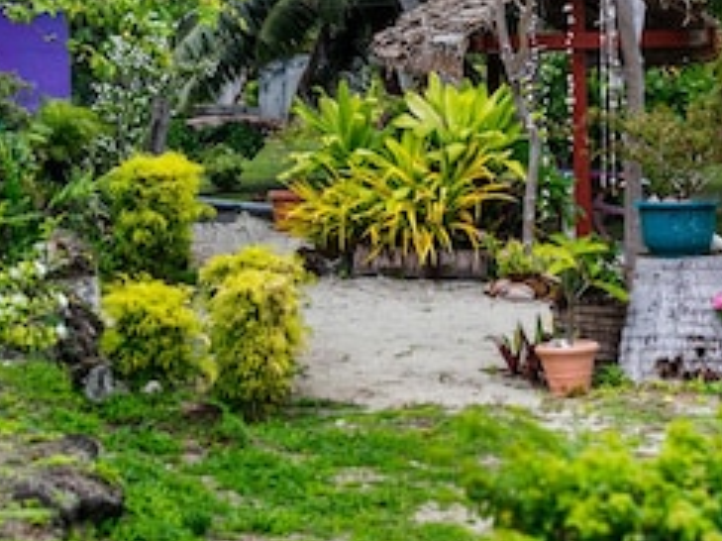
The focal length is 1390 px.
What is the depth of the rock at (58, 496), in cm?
459.6
